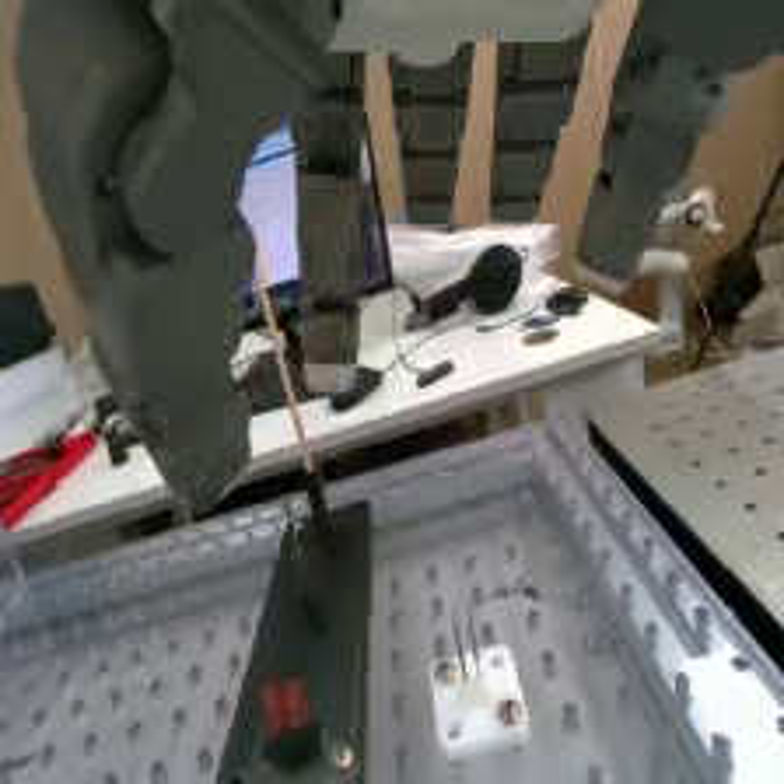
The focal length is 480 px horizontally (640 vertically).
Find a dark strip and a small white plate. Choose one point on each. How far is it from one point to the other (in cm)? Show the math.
Dark strip: pixel (316, 614), depth ≈ 28.7 cm
Small white plate: pixel (481, 705), depth ≈ 21.4 cm
Gap across the image ≈ 8.6 cm
Depth gap = 28.7 - 21.4 = 7.3 cm
Distance = sqrt(gap across the image^2 + depth gap^2) = sqrt(8.6^2 + 7.3^2) = 11.3 cm
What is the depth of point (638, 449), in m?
0.357
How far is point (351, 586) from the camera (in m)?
0.304
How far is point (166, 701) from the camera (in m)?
0.276
